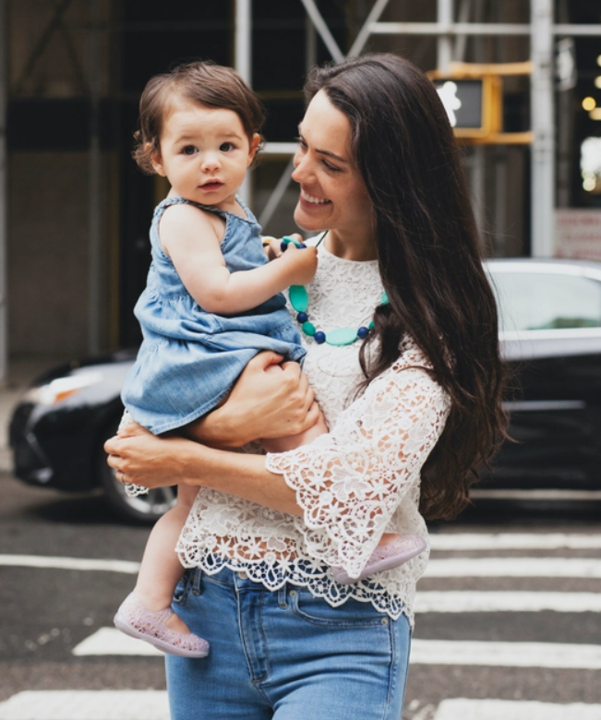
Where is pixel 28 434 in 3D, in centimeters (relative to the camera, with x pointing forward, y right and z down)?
(745, -178, 49)

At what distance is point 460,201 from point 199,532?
0.80 m

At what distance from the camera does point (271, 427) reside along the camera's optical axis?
210 centimetres

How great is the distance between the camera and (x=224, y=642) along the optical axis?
6.92 ft

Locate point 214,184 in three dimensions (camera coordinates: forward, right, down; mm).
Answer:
(2225, -168, -344)

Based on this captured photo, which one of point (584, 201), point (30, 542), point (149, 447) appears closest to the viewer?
point (149, 447)

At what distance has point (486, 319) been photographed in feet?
7.12

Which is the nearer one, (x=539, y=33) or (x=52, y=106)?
(x=539, y=33)

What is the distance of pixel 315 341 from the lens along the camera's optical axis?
2.24 metres

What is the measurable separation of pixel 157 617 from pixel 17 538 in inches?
206

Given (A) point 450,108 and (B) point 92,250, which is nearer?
(A) point 450,108

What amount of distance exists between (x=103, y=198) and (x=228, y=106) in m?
16.1

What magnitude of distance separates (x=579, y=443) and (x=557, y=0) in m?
8.60

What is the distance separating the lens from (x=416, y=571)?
2225 millimetres

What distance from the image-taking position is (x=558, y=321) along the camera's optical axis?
737 centimetres

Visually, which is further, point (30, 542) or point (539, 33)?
point (539, 33)

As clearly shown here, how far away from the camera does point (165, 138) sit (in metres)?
2.24

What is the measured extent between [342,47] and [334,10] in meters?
0.54

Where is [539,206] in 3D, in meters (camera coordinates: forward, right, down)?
(11.80, 2.48, -1.60)

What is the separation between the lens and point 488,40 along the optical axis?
47.1 feet

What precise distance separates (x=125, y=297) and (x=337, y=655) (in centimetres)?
1647

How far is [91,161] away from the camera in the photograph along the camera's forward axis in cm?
1748

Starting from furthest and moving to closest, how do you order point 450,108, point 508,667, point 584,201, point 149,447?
point 584,201 → point 450,108 → point 508,667 → point 149,447
